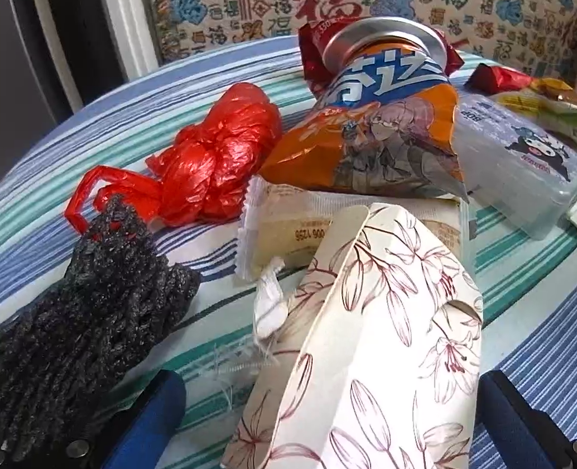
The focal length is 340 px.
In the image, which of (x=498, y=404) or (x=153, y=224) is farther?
(x=153, y=224)

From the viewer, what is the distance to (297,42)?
0.358 m

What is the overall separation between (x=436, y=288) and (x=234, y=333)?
73mm

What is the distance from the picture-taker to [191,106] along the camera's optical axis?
260mm

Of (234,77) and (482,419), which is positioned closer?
(482,419)

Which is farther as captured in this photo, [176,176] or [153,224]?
[153,224]

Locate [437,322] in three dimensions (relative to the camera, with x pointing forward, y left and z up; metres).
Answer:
(0.084, -0.040, -0.023)

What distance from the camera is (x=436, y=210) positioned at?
11.6 centimetres

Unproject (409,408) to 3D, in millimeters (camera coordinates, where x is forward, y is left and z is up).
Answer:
(68, -27, -39)

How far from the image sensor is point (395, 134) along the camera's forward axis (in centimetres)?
10.5

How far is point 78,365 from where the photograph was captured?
88 millimetres

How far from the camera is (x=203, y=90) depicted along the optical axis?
0.916 feet

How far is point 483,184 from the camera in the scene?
150 mm

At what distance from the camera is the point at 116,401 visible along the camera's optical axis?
106 mm

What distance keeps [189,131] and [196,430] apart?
13.5 cm

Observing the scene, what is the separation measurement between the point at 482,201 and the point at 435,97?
7.6 cm

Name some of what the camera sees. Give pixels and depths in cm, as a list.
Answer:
- floral paper box [376, 341]: 7.1 cm

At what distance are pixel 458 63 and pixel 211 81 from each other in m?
0.217
